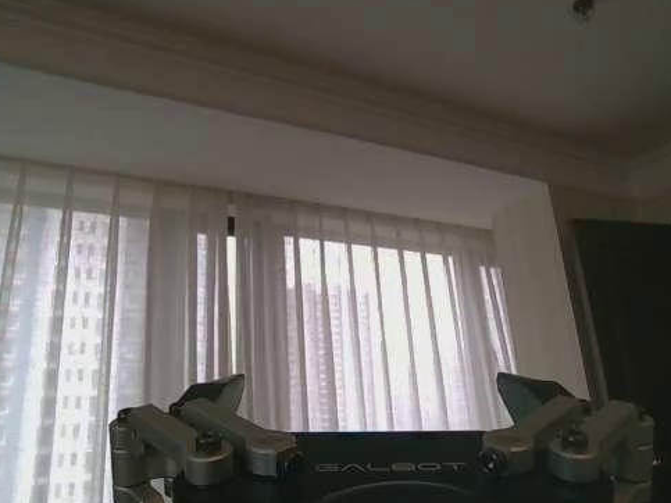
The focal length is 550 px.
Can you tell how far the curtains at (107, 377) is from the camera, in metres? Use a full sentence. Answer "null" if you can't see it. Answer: Relative to the camera, the curtains at (107, 377) sits at a depth of 2.28 m.
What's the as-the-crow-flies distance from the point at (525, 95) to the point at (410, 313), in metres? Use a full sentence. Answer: The estimated distance from the point at (410, 313) to the point at (525, 95) is 1.34 m.
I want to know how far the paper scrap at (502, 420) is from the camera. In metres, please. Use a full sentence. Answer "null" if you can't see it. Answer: null
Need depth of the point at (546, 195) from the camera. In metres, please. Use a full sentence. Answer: Relative to the camera, the point at (546, 195) sits at a depth of 2.63 m.
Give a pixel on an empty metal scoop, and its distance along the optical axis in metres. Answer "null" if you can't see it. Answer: null
